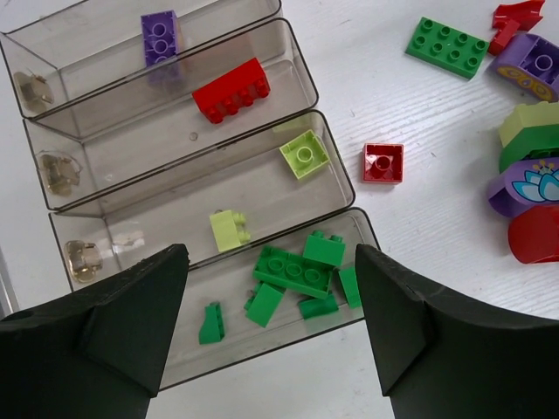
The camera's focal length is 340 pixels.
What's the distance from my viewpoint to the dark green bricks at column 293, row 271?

It's 11.5 inches away.

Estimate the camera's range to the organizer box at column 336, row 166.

It's roughly 12.0 inches from the lens.

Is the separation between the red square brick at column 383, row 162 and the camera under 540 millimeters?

yes

